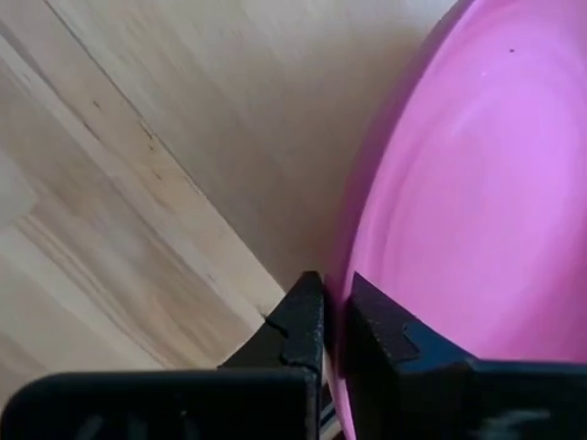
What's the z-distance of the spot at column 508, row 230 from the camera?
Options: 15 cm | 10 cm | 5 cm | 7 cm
15 cm
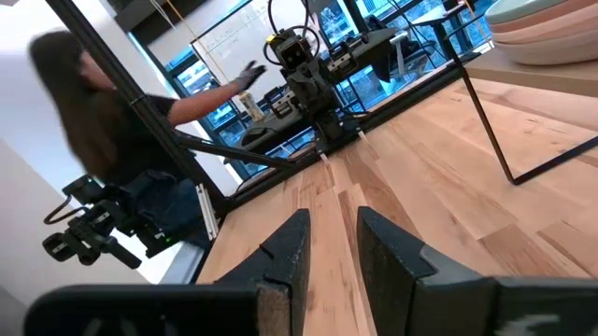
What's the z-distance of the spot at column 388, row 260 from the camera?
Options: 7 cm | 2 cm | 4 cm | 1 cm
7 cm
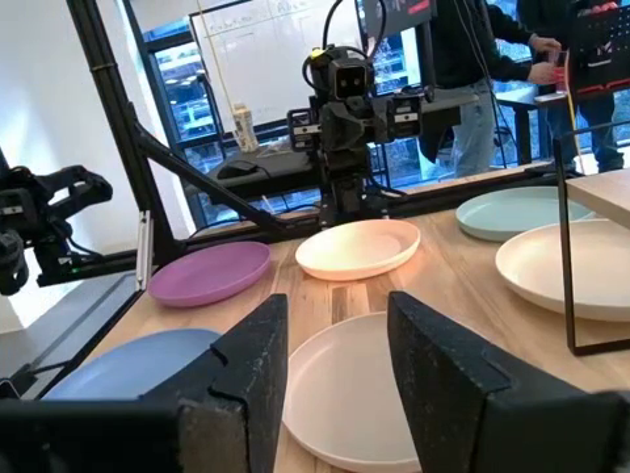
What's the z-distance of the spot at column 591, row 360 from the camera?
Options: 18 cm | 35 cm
35 cm
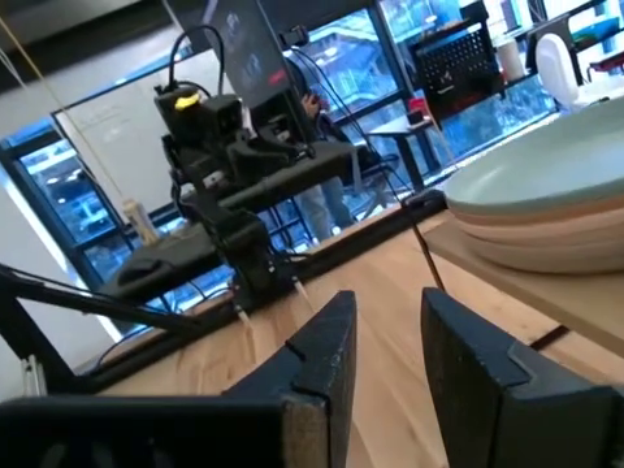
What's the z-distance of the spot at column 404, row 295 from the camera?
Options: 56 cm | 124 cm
56 cm
